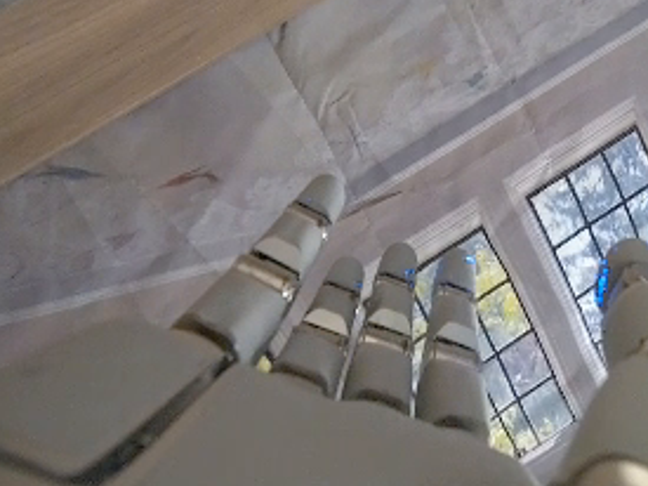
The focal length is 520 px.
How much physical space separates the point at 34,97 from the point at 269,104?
24.2cm

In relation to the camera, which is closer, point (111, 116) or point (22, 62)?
point (22, 62)

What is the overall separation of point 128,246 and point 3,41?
283 millimetres

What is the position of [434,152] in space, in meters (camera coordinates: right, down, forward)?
(0.144, -0.106, 0.657)

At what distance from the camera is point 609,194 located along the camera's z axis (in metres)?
0.66

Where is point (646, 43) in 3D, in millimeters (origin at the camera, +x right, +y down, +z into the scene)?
(444, -254, 667)

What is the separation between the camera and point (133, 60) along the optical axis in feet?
1.75

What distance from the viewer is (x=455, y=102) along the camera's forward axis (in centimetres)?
65.9

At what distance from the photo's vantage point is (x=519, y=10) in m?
0.66

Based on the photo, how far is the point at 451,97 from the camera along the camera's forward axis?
660 millimetres

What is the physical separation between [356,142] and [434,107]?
10.8 centimetres

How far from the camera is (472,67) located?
66.1cm

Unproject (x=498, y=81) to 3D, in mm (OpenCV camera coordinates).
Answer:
(229, -193, 660)

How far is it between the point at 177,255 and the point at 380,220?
0.802ft

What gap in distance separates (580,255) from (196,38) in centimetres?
52.0

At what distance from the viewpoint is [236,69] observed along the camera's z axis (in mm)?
658

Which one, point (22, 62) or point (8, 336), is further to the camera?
point (8, 336)

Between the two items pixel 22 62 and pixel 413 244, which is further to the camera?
pixel 413 244

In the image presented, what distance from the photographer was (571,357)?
0.67 meters

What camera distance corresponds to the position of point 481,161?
0.66 m

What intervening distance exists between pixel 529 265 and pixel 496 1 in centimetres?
31.9
